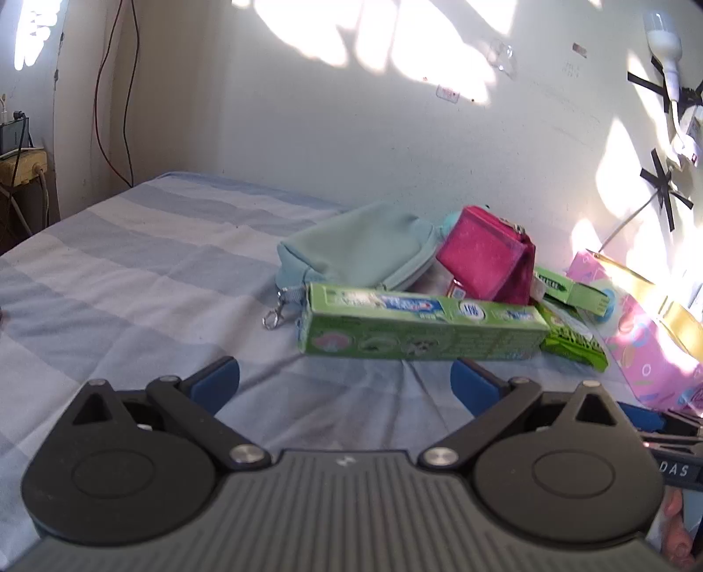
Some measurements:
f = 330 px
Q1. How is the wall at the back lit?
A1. Unevenly, with bright patches of light

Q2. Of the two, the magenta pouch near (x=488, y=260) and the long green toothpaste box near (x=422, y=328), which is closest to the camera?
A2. the long green toothpaste box

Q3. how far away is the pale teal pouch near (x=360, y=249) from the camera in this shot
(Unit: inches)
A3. 12.6 inches

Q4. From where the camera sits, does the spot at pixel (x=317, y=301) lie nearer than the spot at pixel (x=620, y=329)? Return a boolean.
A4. true

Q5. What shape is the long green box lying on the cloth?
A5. It is a long, narrow rectangular box.

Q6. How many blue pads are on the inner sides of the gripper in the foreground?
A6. There are two blue pads.

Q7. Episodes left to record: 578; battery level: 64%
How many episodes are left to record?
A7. 578 episodes

